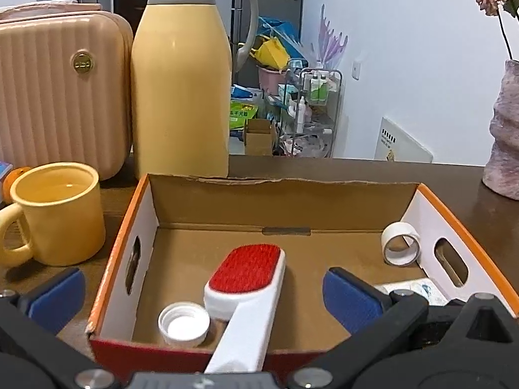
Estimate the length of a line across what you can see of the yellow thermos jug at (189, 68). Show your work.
Physical span ≈ 13.3 cm
Edges: (131, 64), (231, 72)
Span in the image = √((231 - 131)² + (72 - 64)²) = 100 px
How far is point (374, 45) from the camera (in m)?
1.554
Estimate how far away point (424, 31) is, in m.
1.124
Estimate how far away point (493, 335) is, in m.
0.070
